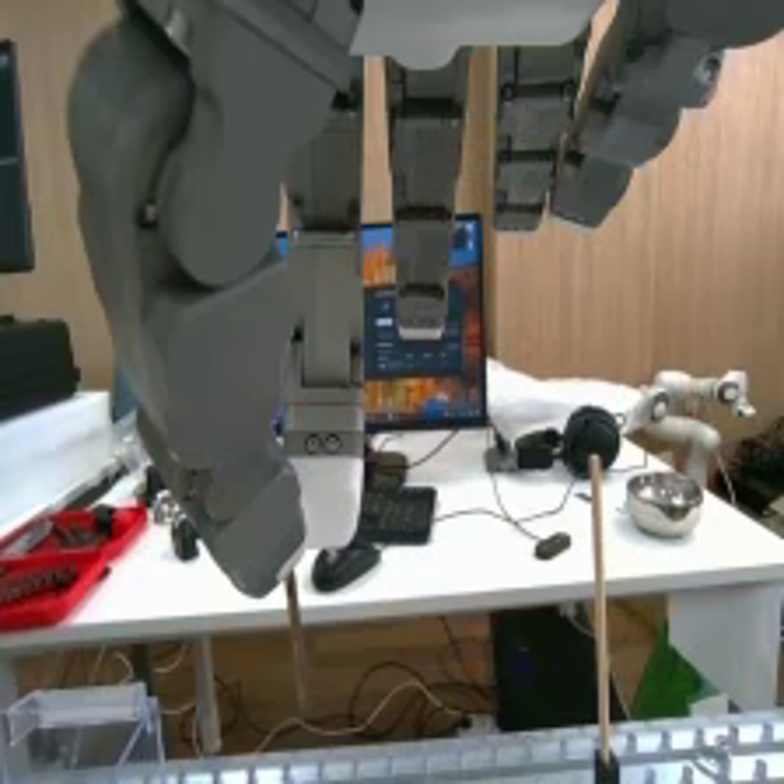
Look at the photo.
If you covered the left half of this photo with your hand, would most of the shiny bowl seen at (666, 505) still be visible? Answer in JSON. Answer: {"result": "yes"}
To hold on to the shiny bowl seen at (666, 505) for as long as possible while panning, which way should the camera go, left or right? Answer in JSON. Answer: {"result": "right"}
